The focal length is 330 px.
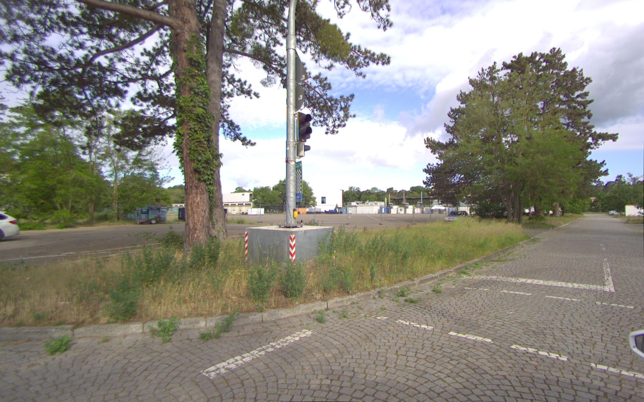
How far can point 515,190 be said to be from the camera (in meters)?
30.6

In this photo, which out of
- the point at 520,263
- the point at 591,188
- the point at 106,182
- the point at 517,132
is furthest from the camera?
the point at 591,188

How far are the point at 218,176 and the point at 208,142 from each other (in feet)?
5.70

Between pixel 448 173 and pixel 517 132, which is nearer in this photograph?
pixel 517 132

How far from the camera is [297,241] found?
255 inches

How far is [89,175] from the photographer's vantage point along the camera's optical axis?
2264 centimetres

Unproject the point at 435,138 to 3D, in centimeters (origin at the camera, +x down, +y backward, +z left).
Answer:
(-820, -4334, -1463)

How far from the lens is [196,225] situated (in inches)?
344

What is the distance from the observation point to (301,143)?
7359mm

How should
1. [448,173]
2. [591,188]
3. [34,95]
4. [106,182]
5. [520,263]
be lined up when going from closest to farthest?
1. [520,263]
2. [34,95]
3. [106,182]
4. [448,173]
5. [591,188]

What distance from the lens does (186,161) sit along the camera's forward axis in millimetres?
8545

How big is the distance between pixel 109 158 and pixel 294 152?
26.6 metres

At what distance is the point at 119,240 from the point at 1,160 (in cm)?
1880

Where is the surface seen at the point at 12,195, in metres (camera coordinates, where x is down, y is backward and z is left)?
(-0.49, -20.87, 19.74)

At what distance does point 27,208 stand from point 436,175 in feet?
132

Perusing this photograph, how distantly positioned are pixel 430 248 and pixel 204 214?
620 cm

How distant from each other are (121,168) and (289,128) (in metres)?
26.0

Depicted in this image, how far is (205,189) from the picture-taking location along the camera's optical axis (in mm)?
8877

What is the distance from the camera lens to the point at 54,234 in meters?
16.6

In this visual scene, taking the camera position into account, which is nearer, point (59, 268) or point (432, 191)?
point (59, 268)

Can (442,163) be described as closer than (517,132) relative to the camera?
No

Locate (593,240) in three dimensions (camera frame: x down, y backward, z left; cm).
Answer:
(165, -1555, -1267)

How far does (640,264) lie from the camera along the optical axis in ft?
29.1
